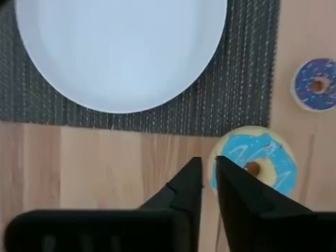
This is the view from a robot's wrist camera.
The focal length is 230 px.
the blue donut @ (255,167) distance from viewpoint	201 mm.
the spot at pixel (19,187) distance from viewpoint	271 mm.
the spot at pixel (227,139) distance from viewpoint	207 mm.
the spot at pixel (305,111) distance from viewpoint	211 mm.
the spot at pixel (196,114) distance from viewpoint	229 mm.
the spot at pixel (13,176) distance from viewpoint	271 mm.
